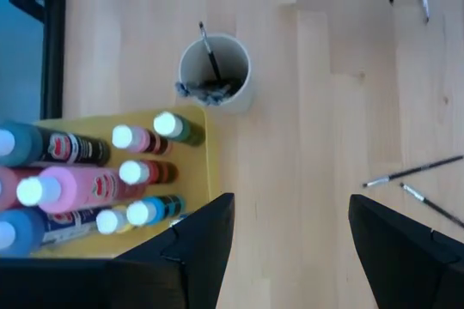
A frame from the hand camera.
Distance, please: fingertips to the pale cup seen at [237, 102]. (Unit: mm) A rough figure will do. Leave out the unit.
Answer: 248
